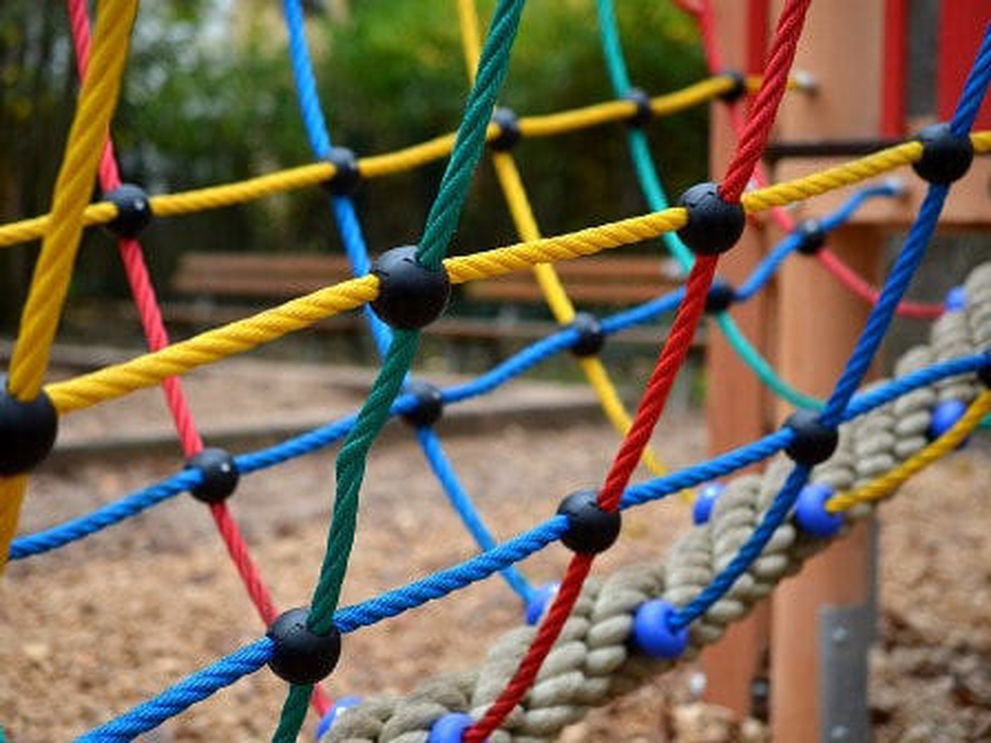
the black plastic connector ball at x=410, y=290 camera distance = 1.32 m
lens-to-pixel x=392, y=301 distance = 1.32 m
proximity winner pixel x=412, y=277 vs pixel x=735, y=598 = Pixel x=412, y=277
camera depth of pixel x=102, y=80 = 1.20 m
